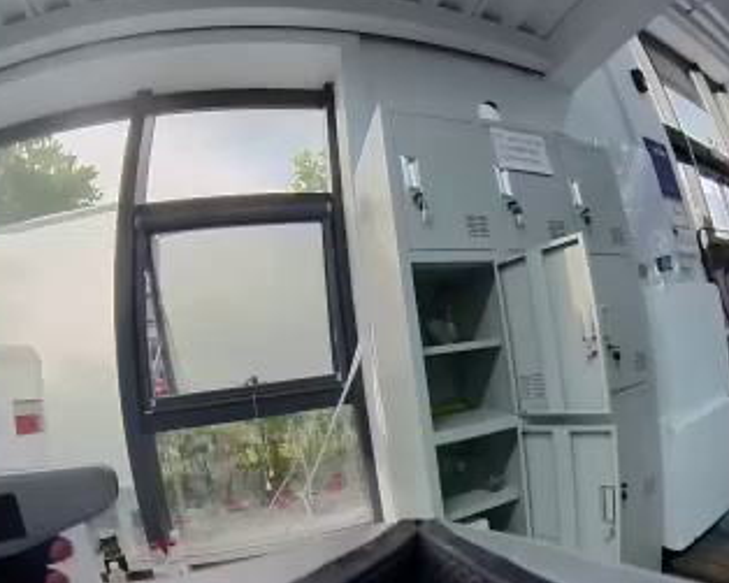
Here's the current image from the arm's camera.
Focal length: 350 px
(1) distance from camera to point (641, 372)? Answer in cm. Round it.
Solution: ~94 centimeters
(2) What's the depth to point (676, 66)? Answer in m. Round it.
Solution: ~3.13 meters
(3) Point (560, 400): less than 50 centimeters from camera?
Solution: No
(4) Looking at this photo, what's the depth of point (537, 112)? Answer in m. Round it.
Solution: ~1.71 meters
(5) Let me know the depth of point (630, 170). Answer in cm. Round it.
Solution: ~127 centimeters
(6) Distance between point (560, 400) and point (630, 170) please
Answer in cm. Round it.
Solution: ~120 centimeters
